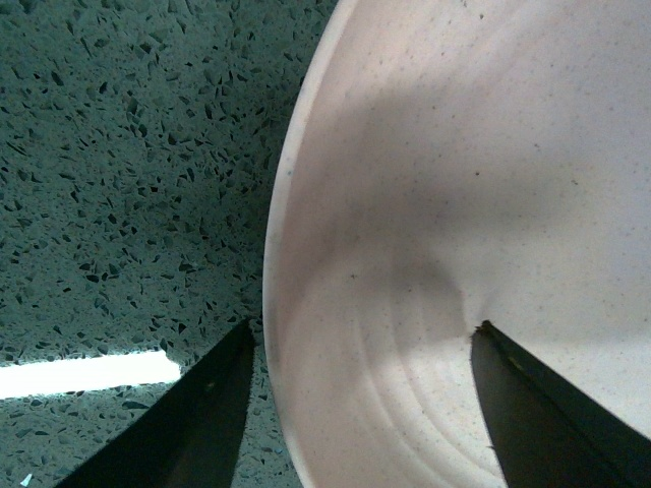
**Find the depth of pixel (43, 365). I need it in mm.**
about 103 mm

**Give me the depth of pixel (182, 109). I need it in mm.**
about 91 mm

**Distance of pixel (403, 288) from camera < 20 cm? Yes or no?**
yes

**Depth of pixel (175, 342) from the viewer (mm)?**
about 104 mm

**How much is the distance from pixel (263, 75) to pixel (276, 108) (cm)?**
about 0.7 cm

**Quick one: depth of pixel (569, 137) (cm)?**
about 9.8 cm

